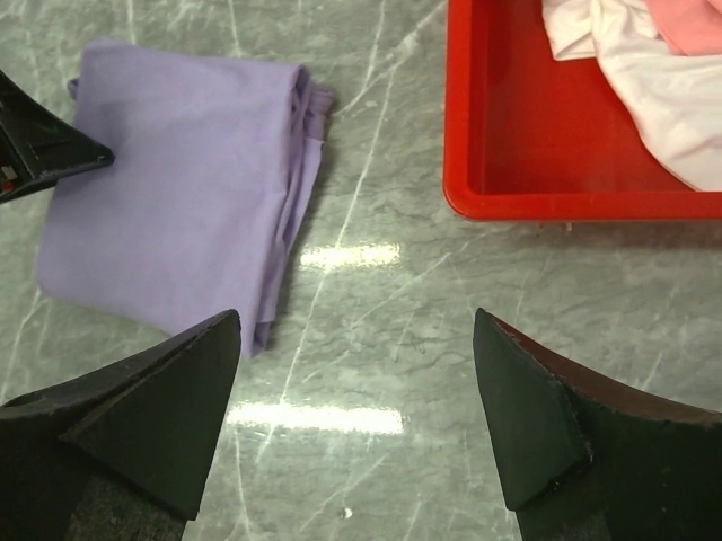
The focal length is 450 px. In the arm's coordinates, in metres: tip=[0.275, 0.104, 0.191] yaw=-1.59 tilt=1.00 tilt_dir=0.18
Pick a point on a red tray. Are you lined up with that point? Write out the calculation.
Red tray: pixel (545, 147)
Where the gripper would land if lowered vertically: (438, 316)
Gap right in the image ~ 0.077 m
Gap up in the image ~ 0.117 m
Image right, in the arm's axes = (cos(yaw), sin(yaw)) = (cos(-1.59), sin(-1.59)) = (-0.019, -1.000)
Image up, in the arm's axes = (-sin(yaw), cos(yaw)) = (1.000, -0.019)
Move = gap right * image right + gap up * image up = 0.077 * (-0.019, -1.000) + 0.117 * (1.000, -0.019) = (0.116, -0.079) m
Target = tip + move = (0.275, 0.104) + (0.116, -0.079) = (0.391, 0.025) m
Length of the move = sqrt(0.116**2 + (-0.079)**2) = 0.140 m
Lined up (within 0.02 m)? 0.140 >= 0.02, so no
